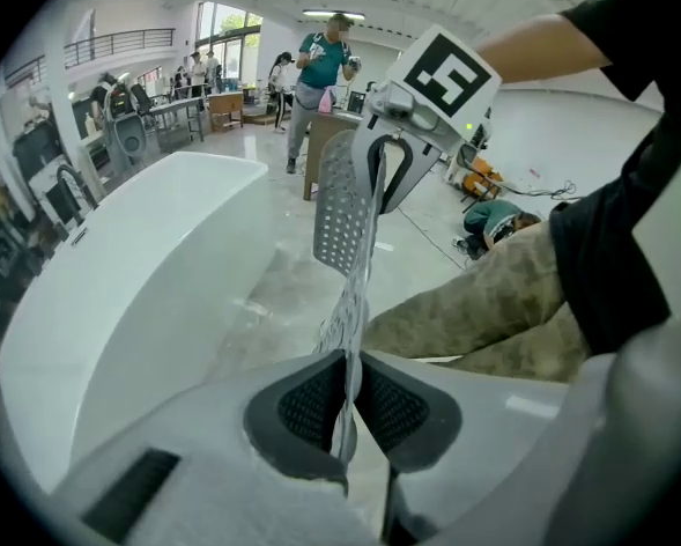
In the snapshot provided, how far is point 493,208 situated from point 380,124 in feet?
5.898

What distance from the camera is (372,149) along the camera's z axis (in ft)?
0.551

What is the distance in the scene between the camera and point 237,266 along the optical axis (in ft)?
2.380

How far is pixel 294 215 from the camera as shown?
4.389ft

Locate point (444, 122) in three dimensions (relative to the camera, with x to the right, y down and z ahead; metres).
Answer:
(0.097, -0.143, 0.116)

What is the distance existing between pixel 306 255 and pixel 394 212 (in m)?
1.073

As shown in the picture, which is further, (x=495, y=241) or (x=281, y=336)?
(x=495, y=241)

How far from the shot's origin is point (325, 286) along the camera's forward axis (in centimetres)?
102.8

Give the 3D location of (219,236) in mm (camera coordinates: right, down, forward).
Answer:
(-437, -127, 551)

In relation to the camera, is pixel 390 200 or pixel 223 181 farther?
pixel 223 181

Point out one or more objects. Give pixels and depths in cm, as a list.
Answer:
- thin mat (347, 206): 22.9 cm

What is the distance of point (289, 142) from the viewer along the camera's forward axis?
1549 mm

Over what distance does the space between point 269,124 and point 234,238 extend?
4.207m

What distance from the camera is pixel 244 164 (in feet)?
2.183

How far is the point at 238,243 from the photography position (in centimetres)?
67.9

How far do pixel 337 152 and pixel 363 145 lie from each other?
0.044m

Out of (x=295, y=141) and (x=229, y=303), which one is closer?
(x=229, y=303)

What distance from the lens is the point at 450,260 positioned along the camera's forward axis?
1.403 meters
